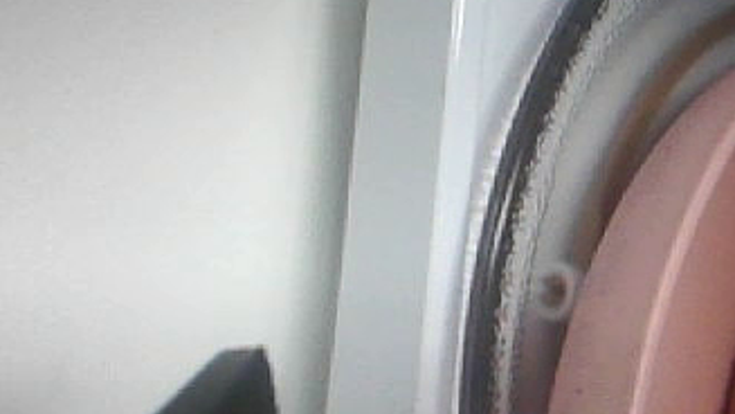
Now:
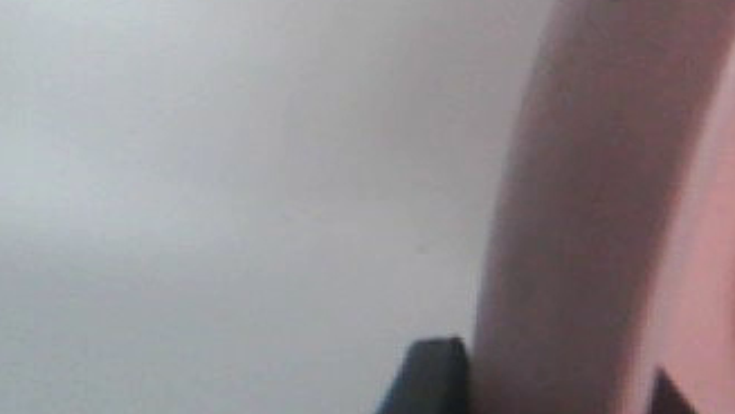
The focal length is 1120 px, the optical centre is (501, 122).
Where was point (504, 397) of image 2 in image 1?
moved
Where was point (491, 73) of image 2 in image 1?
out of view
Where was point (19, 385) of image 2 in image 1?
out of view
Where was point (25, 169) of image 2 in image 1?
out of view
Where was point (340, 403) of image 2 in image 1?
out of view
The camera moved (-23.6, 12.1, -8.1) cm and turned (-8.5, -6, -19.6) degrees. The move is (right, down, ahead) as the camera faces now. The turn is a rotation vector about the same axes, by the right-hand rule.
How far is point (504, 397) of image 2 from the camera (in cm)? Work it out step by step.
Same point in image 1: it moved, so can't triangulate
Depth by eye ≈ 9.3 cm
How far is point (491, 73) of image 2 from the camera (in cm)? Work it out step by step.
Same point in image 1: out of view, so can't triangulate
Depth by eye ≈ 22.2 cm
